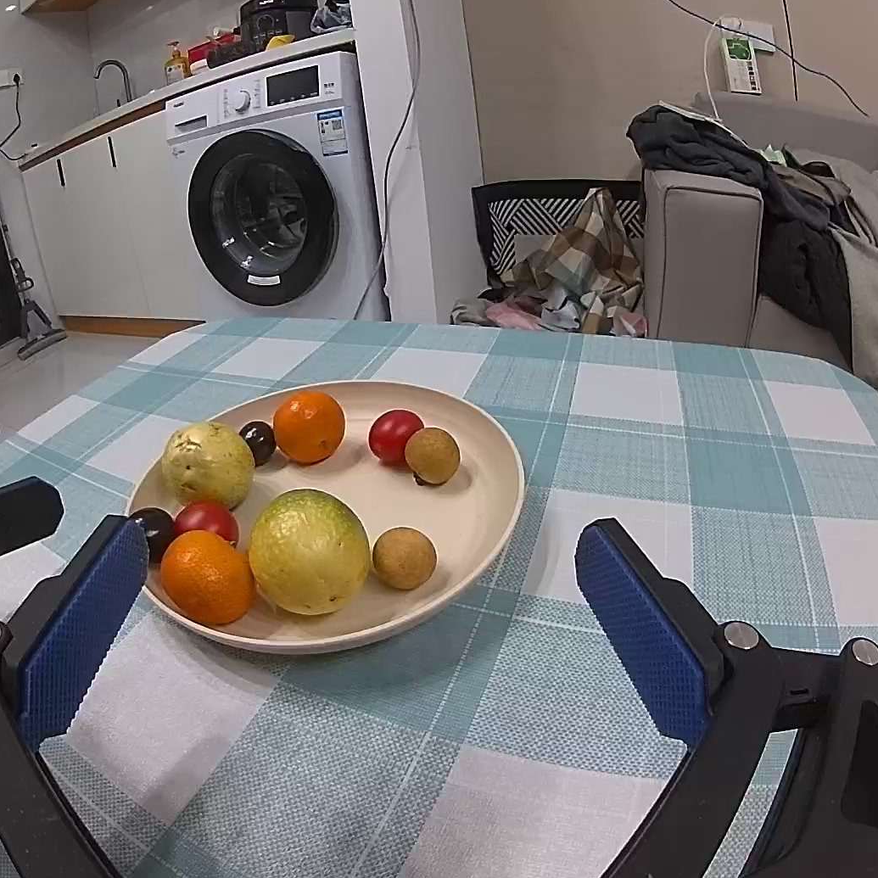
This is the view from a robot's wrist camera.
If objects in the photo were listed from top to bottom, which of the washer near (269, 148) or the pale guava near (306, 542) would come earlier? The washer.
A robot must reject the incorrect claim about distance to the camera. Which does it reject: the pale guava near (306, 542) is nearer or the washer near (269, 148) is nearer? The washer is nearer.
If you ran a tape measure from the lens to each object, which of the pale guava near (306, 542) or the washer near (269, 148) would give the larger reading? The washer.
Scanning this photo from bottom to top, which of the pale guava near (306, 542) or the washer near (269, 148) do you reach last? The washer.
